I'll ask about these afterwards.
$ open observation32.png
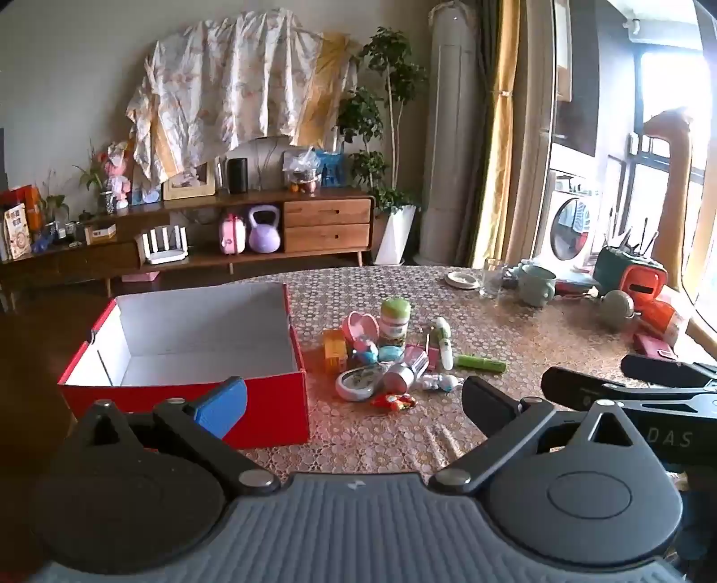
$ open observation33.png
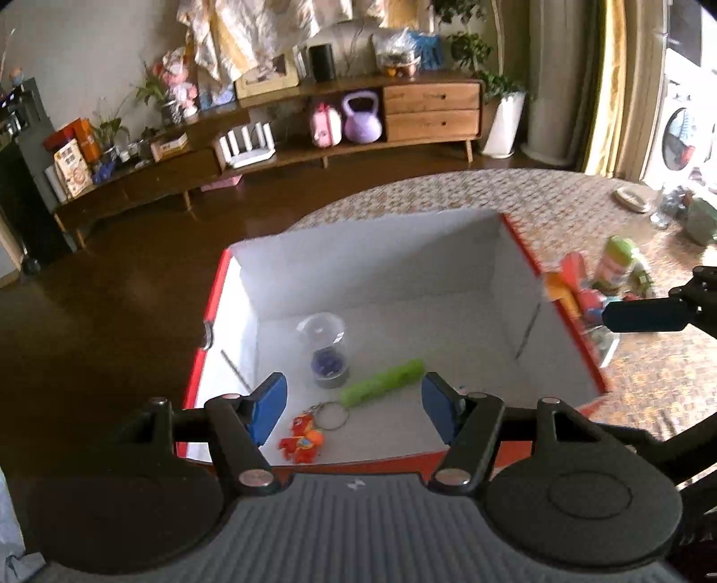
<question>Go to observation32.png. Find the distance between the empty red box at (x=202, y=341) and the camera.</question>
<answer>The depth of the empty red box at (x=202, y=341) is 0.48 metres.</answer>
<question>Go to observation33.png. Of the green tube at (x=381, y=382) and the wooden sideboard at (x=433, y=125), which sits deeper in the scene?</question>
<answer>Comparing the wooden sideboard at (x=433, y=125) and the green tube at (x=381, y=382), the more distant object is the wooden sideboard.</answer>
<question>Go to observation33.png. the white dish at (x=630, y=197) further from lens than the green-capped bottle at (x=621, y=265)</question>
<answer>yes</answer>
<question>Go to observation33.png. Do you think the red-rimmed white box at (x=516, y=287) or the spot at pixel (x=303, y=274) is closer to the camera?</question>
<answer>Comparing how far the red-rimmed white box at (x=516, y=287) and the spot at pixel (x=303, y=274) are from the camera, the nearer is the red-rimmed white box at (x=516, y=287).</answer>
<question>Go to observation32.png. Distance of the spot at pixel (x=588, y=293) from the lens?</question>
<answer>In camera coordinates, the spot at pixel (x=588, y=293) has a depth of 0.76 metres.</answer>
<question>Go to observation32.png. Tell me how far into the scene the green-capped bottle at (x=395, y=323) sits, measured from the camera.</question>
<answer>Measured from the camera, the green-capped bottle at (x=395, y=323) is 0.50 metres away.</answer>
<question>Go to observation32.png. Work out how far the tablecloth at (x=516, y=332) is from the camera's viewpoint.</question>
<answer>The depth of the tablecloth at (x=516, y=332) is 0.59 metres.</answer>
